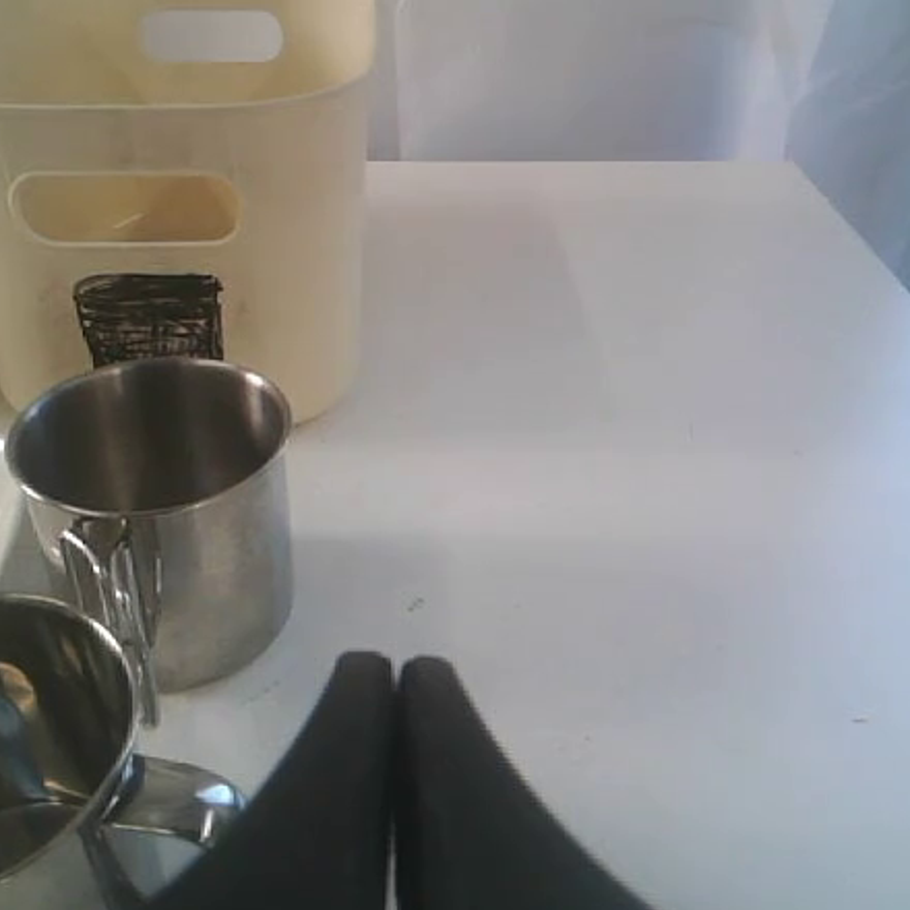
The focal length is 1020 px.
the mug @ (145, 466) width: 8.0 cm
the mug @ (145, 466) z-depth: 38.8 cm
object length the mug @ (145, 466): 11.7 cm
